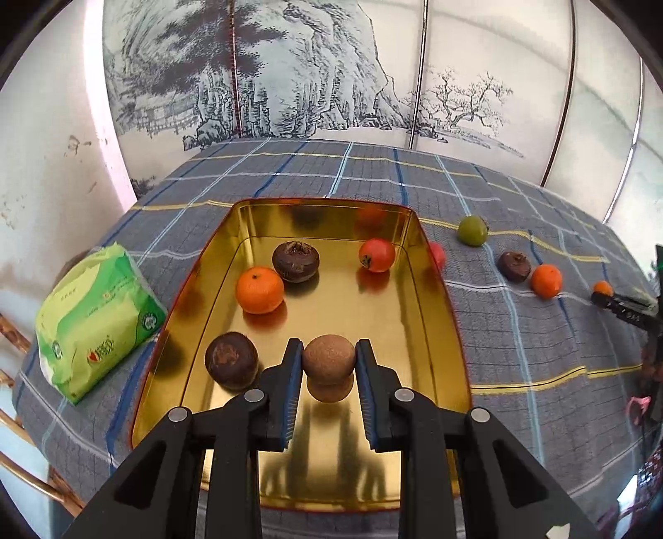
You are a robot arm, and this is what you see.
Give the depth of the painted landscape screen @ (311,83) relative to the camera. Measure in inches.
20.5
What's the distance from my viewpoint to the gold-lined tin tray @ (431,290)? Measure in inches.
7.2
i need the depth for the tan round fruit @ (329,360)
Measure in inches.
4.0
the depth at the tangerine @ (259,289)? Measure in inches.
7.3
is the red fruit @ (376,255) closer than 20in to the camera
Yes.
